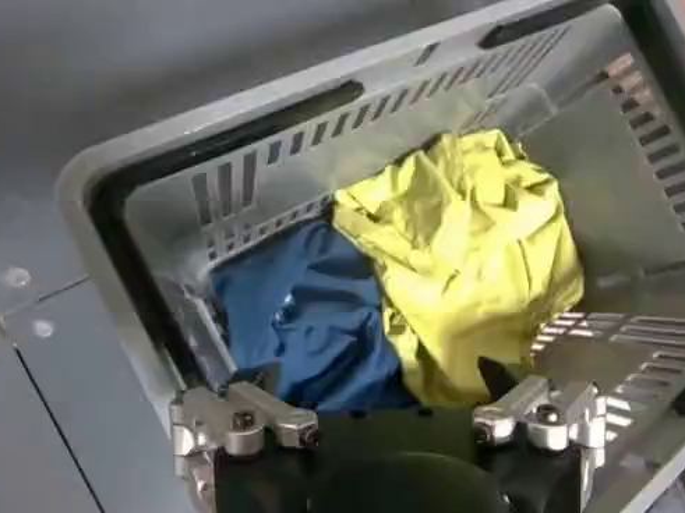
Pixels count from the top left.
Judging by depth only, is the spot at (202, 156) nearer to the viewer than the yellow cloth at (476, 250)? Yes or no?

Yes.

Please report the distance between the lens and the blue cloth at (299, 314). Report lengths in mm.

Approximately 393 mm.

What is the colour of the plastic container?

The plastic container is grey.

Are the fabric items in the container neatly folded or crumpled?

The fabric items are crumpled.

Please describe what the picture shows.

The picture shows a robotic gripper positioned above a grey plastic basket with slotted sides, which holds a crumpled blue cloth and a crumpled yellow cloth.

